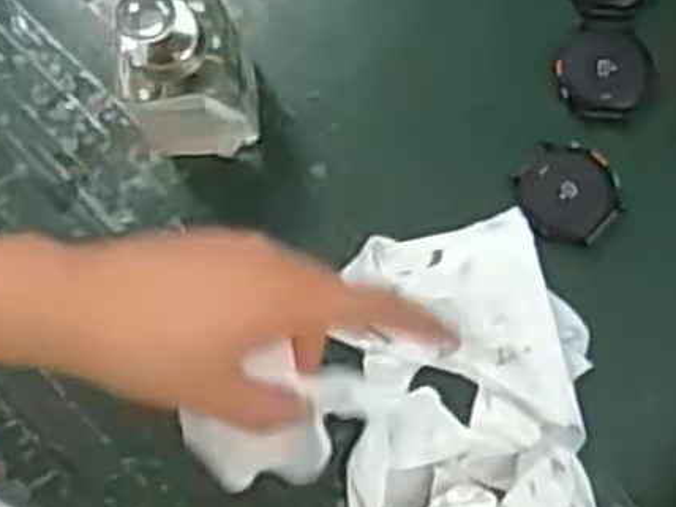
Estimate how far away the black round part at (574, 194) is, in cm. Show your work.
Endpoints: (514, 195), (621, 195)
Physical size ≈ 5.4 cm
Apparent size = 621 - 514 = 107 px
Focal length ≈ 1110 px
Distance = focal length × physical size / apparent size = 1110 × 5.4 / 107 = 56.0 cm
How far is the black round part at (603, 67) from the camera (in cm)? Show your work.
Endpoints: (552, 71), (654, 71)
Physical size ≈ 5.4 cm
Apparent size = 654 - 552 = 102 px
Distance = focal length × physical size / apparent size = 1110 × 5.4 / 102 = 58.8 cm
